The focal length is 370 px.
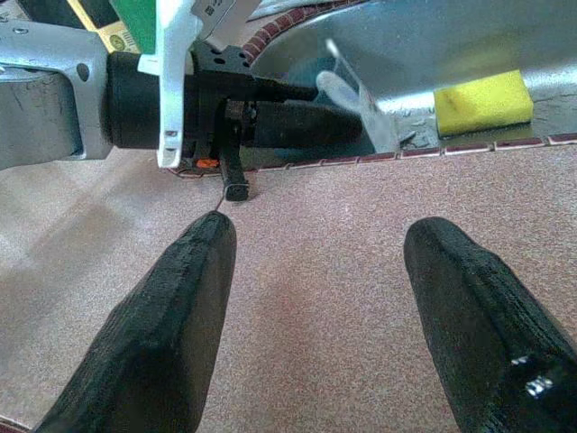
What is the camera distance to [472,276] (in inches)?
2.70

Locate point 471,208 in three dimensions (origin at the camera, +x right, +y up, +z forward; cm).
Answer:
(6.8, 0.1, 13.6)

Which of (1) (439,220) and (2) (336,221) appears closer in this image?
(1) (439,220)

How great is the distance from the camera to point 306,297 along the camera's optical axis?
5.25 inches

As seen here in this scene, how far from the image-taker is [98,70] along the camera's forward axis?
15.7 centimetres

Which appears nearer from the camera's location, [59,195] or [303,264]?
[303,264]

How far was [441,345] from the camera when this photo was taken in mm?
81

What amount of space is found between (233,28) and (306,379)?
0.463 ft

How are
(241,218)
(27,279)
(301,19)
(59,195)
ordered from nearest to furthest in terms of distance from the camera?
1. (241,218)
2. (27,279)
3. (59,195)
4. (301,19)

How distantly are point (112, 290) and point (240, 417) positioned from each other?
0.329 ft

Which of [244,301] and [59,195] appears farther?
[59,195]

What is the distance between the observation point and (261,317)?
0.13 m

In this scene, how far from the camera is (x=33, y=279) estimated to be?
21.0 centimetres

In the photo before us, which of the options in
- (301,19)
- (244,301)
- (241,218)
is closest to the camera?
(244,301)

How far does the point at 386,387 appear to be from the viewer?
10.2 centimetres

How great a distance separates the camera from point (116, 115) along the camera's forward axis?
0.17m

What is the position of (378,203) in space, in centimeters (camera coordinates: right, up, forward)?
(3.8, 0.3, 15.5)

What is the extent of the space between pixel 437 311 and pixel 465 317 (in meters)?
0.01

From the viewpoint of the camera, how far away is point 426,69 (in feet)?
1.45

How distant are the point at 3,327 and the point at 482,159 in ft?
0.80

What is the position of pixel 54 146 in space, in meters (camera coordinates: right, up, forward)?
(-0.105, 0.028, 0.162)

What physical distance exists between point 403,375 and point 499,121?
37.9cm

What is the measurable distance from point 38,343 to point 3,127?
9.7 cm
